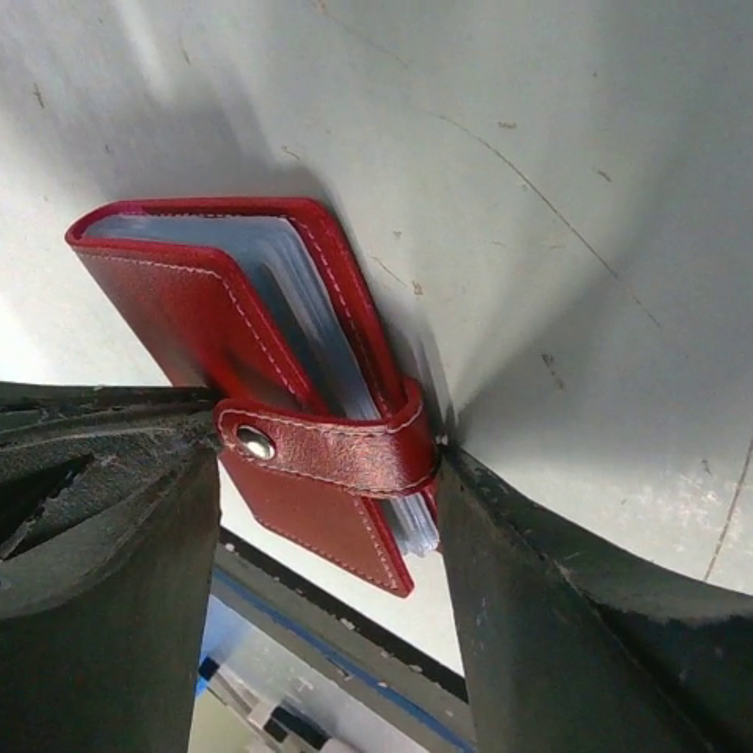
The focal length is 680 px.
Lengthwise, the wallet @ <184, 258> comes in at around 4.0 inches.
